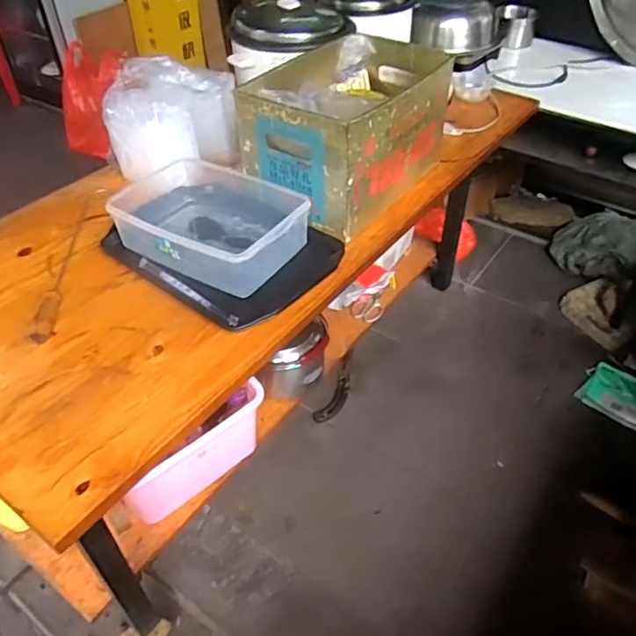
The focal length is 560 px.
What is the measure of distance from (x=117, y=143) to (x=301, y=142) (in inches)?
17.14

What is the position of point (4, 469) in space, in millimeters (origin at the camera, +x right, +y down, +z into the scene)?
(-402, 195, 726)

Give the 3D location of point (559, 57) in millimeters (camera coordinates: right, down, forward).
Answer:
(746, -806, 1748)

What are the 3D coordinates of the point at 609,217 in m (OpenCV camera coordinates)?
(1.044, -0.361, 2.025)

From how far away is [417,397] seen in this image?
5.974 ft

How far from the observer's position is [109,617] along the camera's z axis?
4.286 feet

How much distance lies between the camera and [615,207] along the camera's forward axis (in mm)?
2010

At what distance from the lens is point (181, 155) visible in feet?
3.90

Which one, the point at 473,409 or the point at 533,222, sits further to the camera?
the point at 533,222

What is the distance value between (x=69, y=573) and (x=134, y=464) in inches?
25.23

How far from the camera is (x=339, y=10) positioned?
142.0 cm

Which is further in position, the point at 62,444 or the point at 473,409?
the point at 473,409

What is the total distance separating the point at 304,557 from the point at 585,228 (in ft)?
4.96

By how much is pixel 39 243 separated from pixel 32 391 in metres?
0.36

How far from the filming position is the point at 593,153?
5.354 ft

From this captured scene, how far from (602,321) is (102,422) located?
1624 mm

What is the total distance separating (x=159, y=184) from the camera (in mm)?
1137

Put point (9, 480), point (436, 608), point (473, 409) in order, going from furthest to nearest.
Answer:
1. point (473, 409)
2. point (436, 608)
3. point (9, 480)

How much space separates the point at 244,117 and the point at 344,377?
917mm

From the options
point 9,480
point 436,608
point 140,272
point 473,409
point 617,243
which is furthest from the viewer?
point 617,243

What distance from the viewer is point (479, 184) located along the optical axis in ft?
7.38

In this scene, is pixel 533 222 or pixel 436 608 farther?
pixel 533 222

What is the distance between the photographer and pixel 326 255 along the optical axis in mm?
1012
